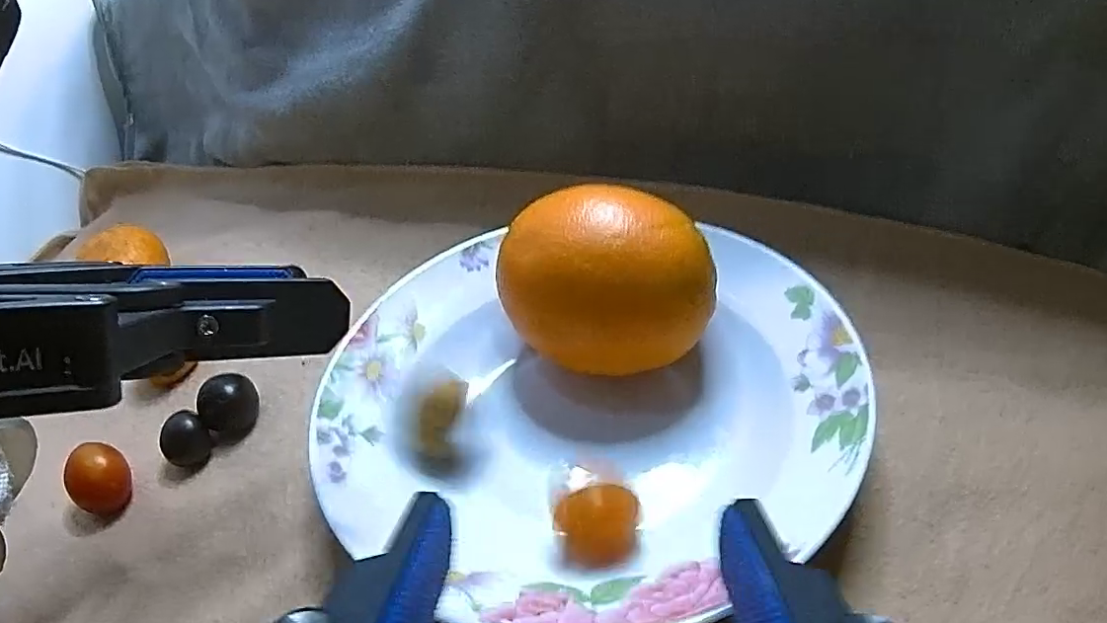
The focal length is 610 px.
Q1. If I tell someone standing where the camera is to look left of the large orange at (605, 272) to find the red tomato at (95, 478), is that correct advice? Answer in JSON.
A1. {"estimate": "yes"}

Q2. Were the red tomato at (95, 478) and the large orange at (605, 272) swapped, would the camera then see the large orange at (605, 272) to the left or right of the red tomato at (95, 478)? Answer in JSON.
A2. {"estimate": "left"}

